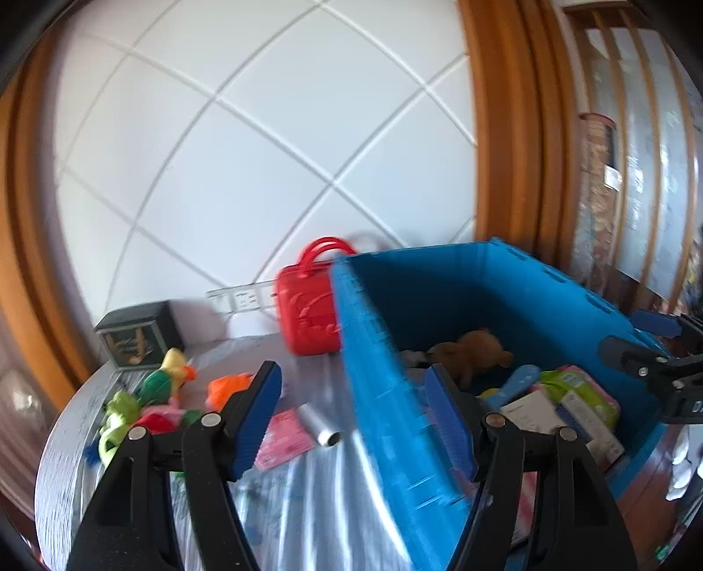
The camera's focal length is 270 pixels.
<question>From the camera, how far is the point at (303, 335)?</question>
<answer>It's roughly 66.7 centimetres from the lens.</answer>
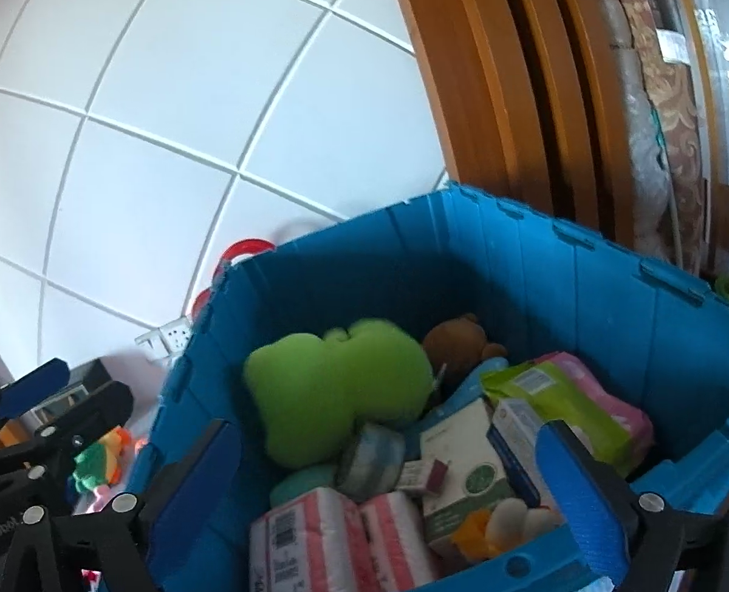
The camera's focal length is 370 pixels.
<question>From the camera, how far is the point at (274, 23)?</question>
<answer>It's roughly 62.9 centimetres from the lens.</answer>
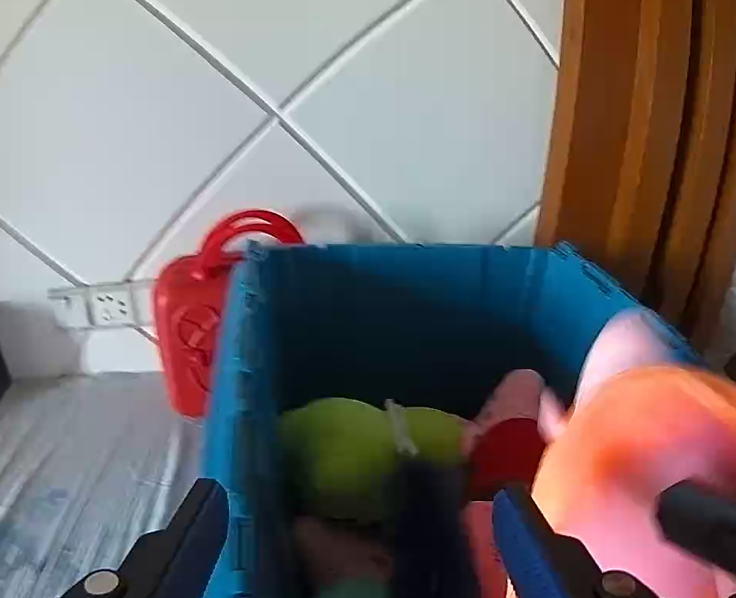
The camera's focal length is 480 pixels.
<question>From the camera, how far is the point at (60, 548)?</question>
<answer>It's roughly 43.6 centimetres from the lens.</answer>
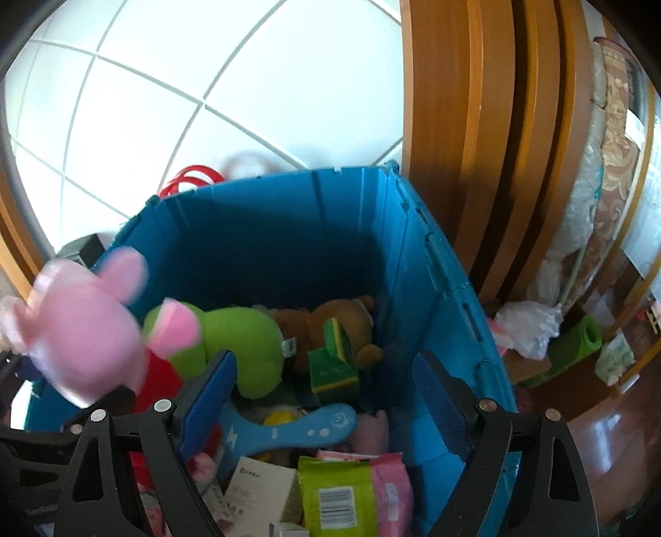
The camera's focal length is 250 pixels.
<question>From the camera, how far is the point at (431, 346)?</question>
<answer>It's roughly 18.3 centimetres from the lens.</answer>
